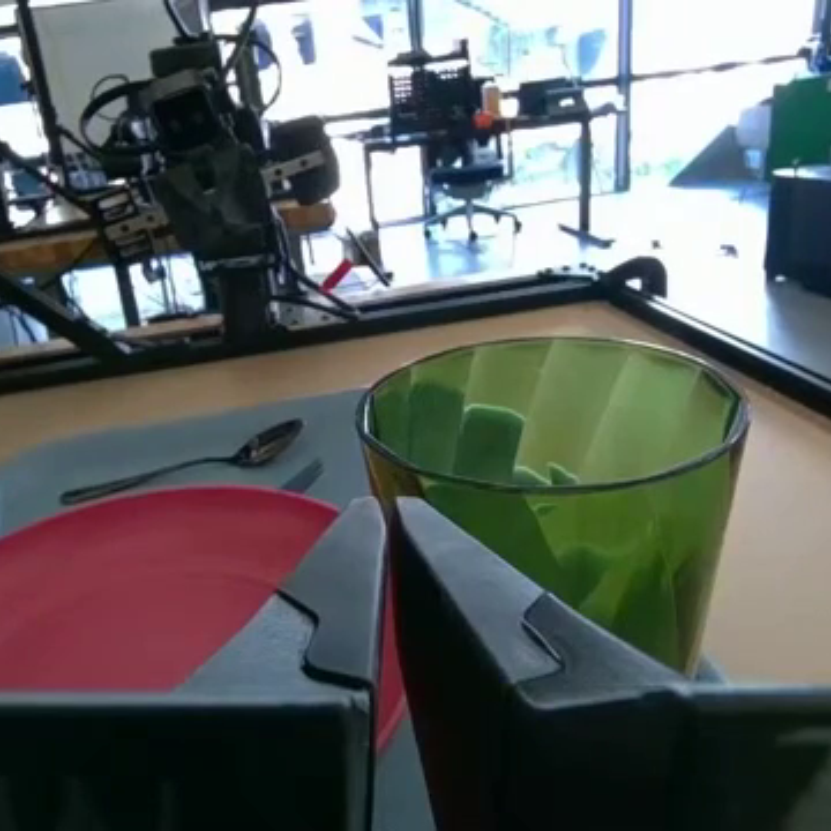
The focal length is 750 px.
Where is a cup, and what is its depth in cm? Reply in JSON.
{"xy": [566, 439], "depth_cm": 20.8}
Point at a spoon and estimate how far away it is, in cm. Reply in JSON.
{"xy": [273, 439], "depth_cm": 49.4}
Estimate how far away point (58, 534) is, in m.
0.389
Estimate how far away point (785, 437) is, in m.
0.435
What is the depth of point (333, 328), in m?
0.814
